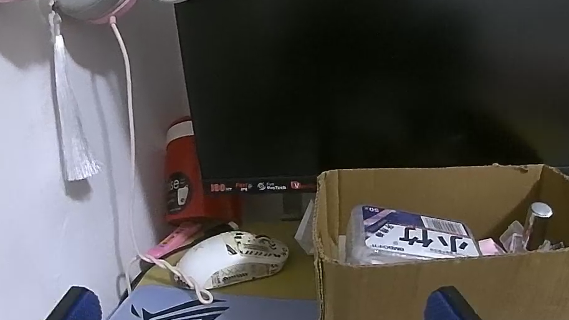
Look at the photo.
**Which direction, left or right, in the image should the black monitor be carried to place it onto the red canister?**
left

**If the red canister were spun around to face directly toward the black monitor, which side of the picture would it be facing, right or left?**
right

